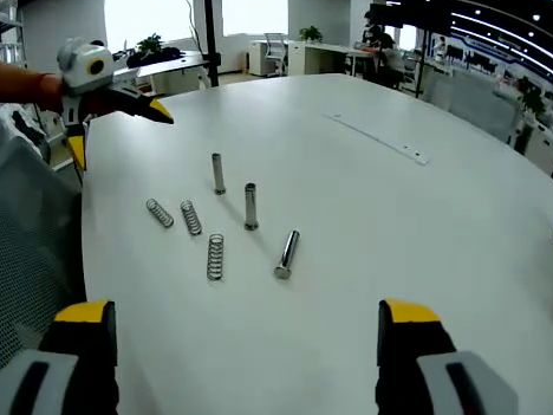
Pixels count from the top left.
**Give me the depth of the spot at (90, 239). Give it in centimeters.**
The camera is 25.4 centimeters from the spot at (90, 239).

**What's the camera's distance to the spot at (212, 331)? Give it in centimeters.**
It's 19.2 centimeters away.

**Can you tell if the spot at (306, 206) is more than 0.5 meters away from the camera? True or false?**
False

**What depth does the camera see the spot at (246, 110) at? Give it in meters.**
Somewhere near 0.612 meters.

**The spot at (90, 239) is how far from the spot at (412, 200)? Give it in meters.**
It's about 0.459 meters.

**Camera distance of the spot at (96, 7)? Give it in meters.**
2.253 meters from the camera.

